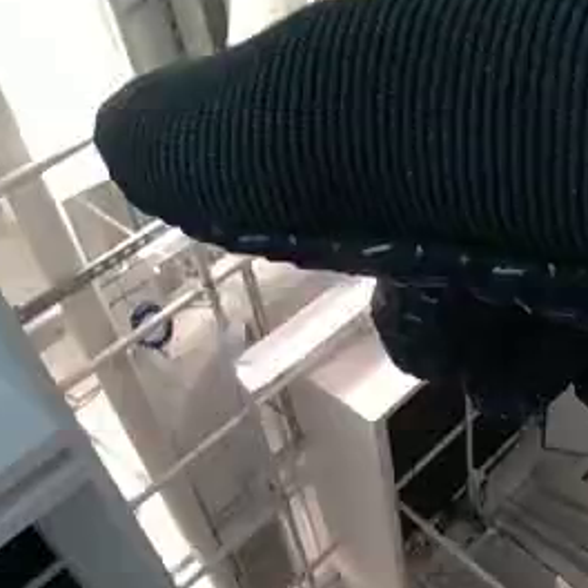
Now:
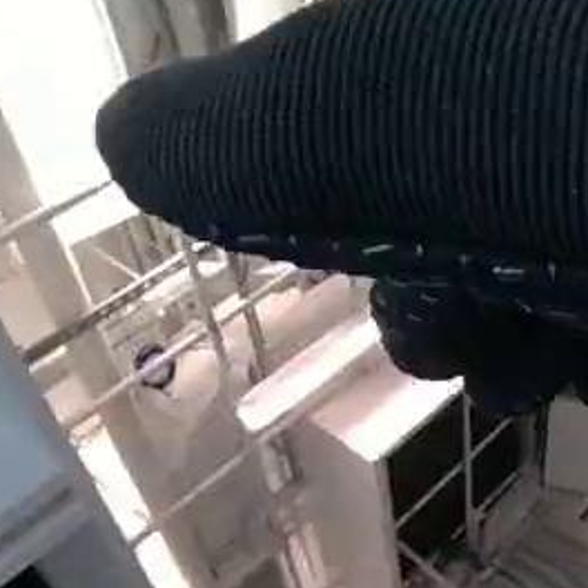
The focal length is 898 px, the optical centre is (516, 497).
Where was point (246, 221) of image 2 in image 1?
on the gripper
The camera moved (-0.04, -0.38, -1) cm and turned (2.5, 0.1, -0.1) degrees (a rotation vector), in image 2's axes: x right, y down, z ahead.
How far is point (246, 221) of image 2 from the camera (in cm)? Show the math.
In image 1: it moves with the camera, so can't triangulate
Estimated depth ≈ 8.1 cm
